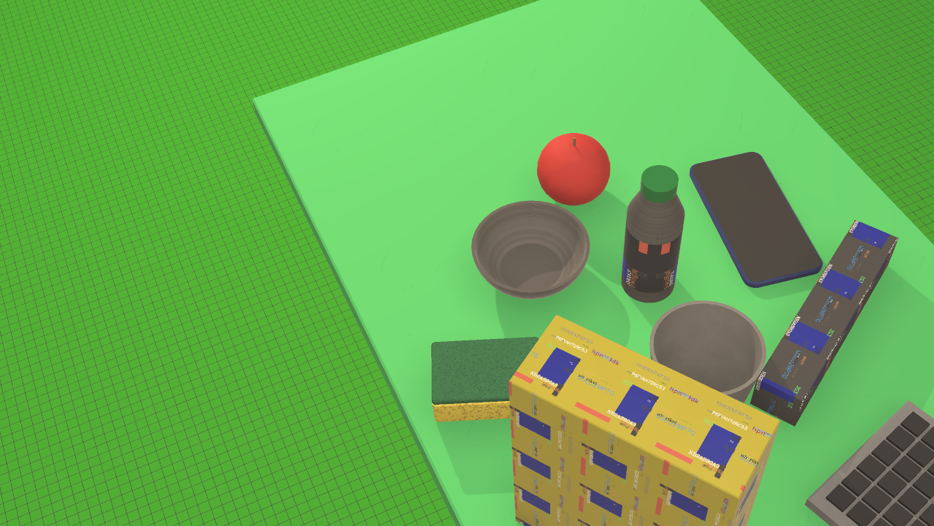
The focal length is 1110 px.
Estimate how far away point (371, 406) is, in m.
1.848
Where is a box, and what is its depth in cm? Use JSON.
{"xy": [823, 323], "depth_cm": 92.2}
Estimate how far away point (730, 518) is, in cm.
67.3
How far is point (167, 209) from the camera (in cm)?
215.1
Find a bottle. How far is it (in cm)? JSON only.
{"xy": [653, 237], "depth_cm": 92.2}
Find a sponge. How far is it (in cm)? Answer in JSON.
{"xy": [475, 377], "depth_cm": 91.5}
